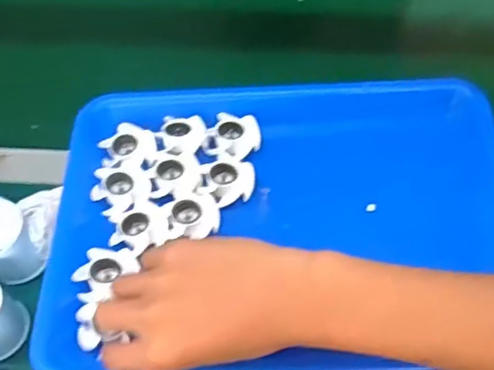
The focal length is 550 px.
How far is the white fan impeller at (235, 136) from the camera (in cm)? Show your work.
Edge pixels: (203, 143), (261, 142)
Physical size: about 4.7 cm
Size in pixels = sqrt((261 - 203)^2 + (143 - 142)^2) = 58 px
Depth = focal length * physical size / size in pixels = 550 * 4.7 / 58 = 44.6 cm
